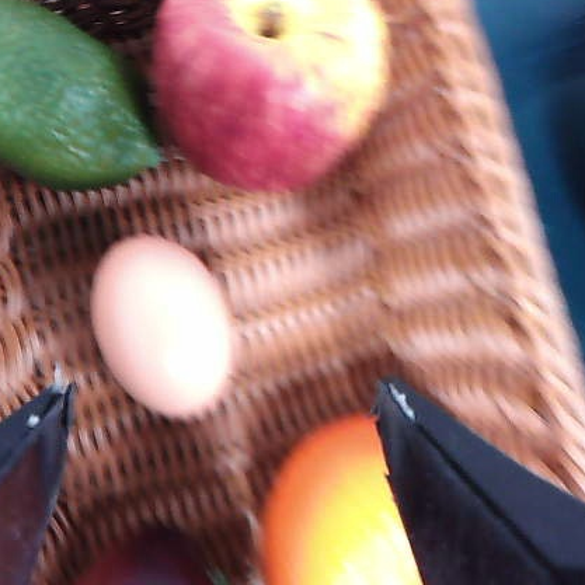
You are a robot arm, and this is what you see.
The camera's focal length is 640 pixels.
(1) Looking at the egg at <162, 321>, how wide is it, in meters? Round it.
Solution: 0.04 m, roughly.
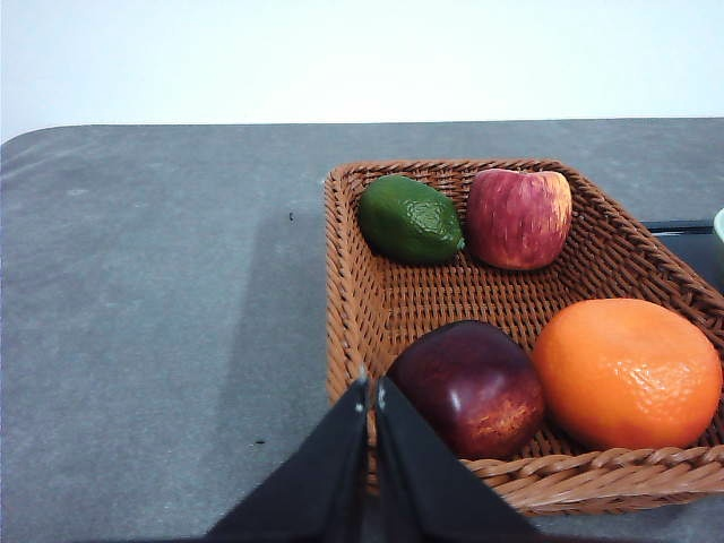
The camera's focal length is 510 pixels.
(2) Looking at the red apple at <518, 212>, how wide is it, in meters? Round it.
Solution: 0.07 m, roughly.
